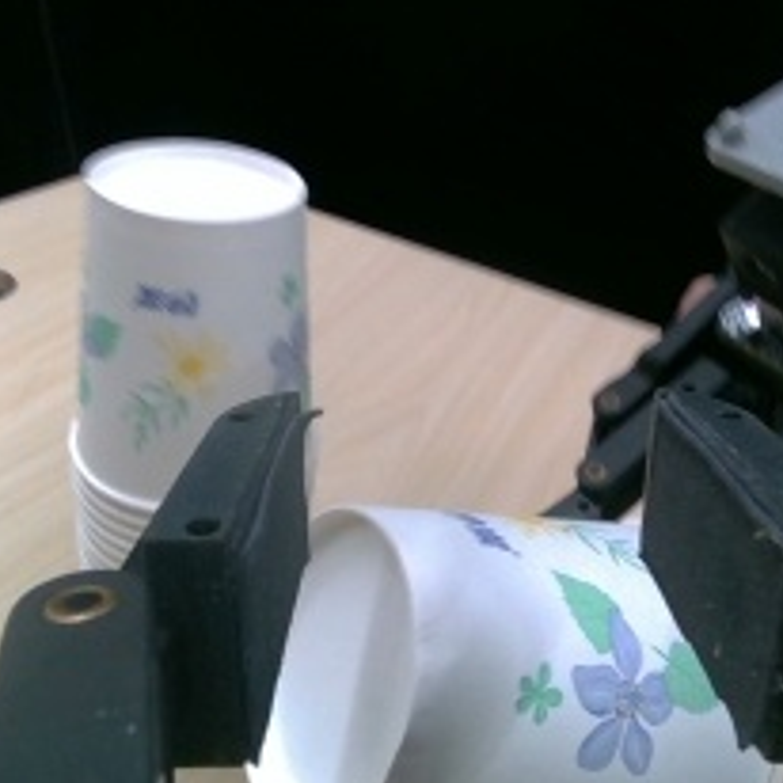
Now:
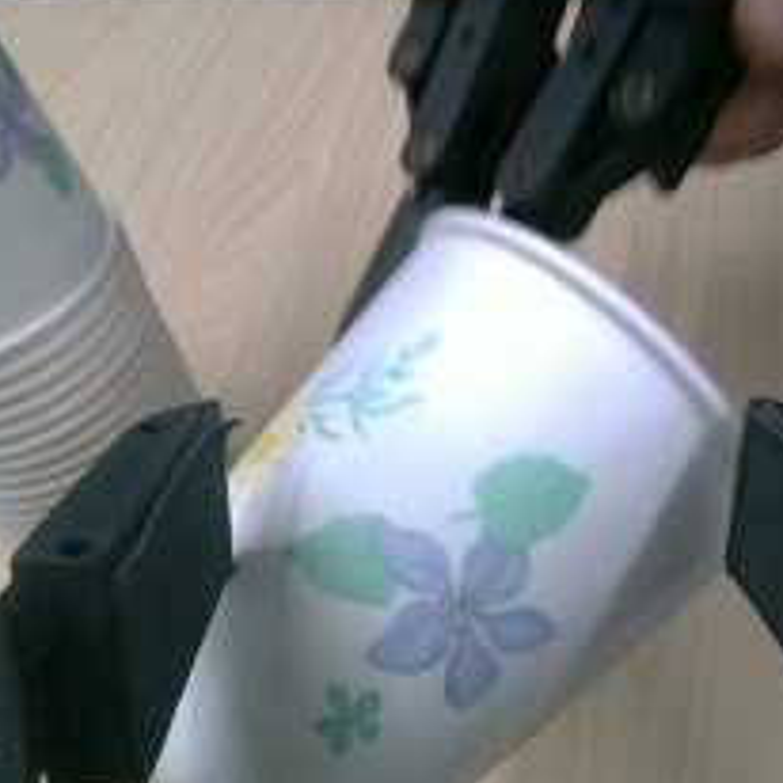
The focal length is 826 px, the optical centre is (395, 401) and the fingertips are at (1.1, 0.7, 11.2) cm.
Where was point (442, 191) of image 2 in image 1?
[599, 508]
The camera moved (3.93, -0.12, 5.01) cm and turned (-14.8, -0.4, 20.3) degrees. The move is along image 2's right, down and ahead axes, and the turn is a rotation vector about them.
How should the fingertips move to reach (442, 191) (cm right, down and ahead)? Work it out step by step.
Same point in image 1: (599, 508)
Lens distortion: small
With the camera's turn undone = (599, 508) rotated by (14.8, 0.4, -20.3) degrees = (594, 218)
Shift in x = 594 - 442 = 152 px
Pixels from centre = 594 - 395 = 199 px
Depth = (focal length * move right - pixels from centre * move ahead) / shift = (826 * 3.93 - 199 * 5.01) / 152 = (3246.18 - 996.99) / 152 = 2249.19 / 152 = 14.8 cm
Right of the camera = (x - centre x) * depth / focal length = (442 - 395) * 14.8 / 826 = 0.8 cm
Down from the camera = (y - centre y) * depth / focal length = (191 - 401) * 14.8 / 826 = -3.8 cm
Offset = (right, down, depth) - fingertips = (0.8, -3.8, 14.8) - (1.1, 0.7, 11.2) = (-0.3, -4.5, 3.6) cm
If I closed now, would that point be between the fingertips? no
